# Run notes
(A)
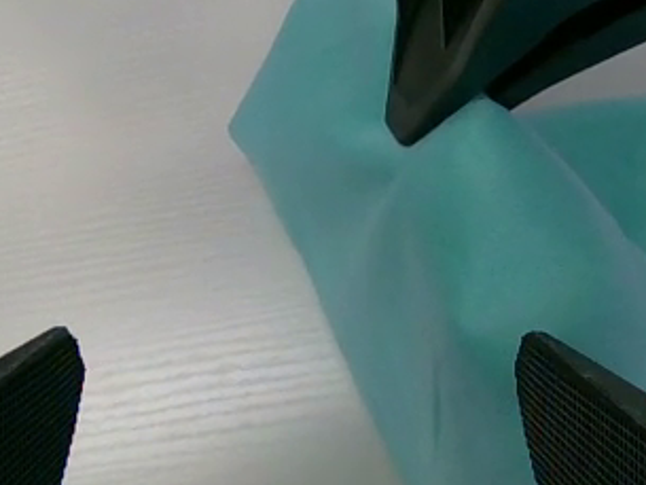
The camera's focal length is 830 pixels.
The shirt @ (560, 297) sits 16.4 centimeters from the camera.
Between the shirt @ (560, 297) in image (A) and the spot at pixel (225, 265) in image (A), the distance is 20.6 centimeters.
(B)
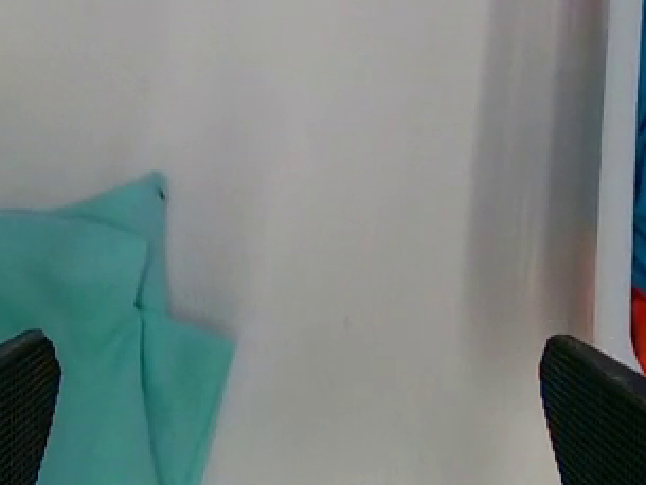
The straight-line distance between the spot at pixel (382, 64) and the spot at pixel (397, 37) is 1.9 centimeters.
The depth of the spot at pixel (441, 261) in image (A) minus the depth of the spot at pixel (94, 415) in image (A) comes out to -16.0 centimeters.
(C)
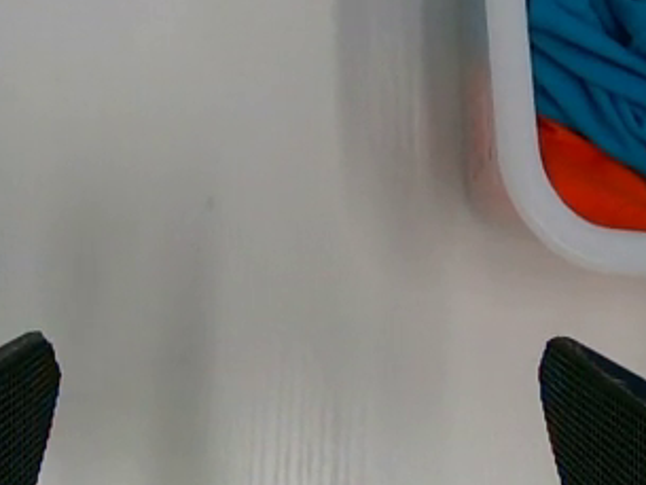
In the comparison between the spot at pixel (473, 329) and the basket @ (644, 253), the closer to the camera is the basket @ (644, 253).
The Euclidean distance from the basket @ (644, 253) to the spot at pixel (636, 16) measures 8.9 centimeters.
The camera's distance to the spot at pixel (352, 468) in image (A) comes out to 33.5 centimeters.
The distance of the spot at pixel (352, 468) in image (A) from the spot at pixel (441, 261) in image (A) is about 18.0 centimeters.
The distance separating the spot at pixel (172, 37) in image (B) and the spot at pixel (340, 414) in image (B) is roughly 20.5 centimeters.
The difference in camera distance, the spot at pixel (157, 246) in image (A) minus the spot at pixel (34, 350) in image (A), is 22.0 centimeters.
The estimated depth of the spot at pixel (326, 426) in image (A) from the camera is 33.8 centimeters.
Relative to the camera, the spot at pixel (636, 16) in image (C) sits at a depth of 29.1 centimeters.
